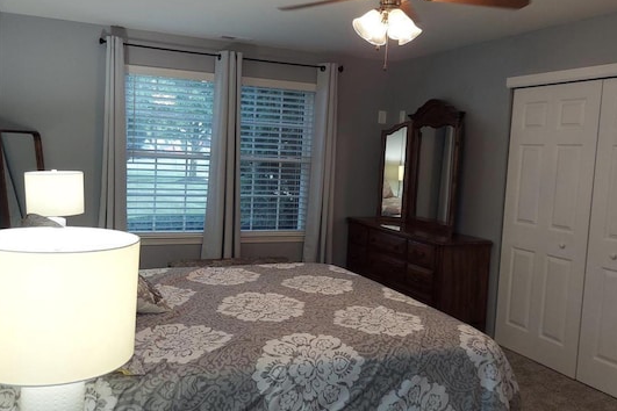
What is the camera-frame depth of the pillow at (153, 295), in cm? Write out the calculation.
Edges: (140, 274), (140, 314)
Actual size parallel to the image plane ≈ 18.0 cm
Apparent size = 314 - 274 = 40 px
Focal length ≈ 520 px
Distance from the camera = focal length × actual size / apparent size = 520 × 18.0 / 40 = 234.0 cm
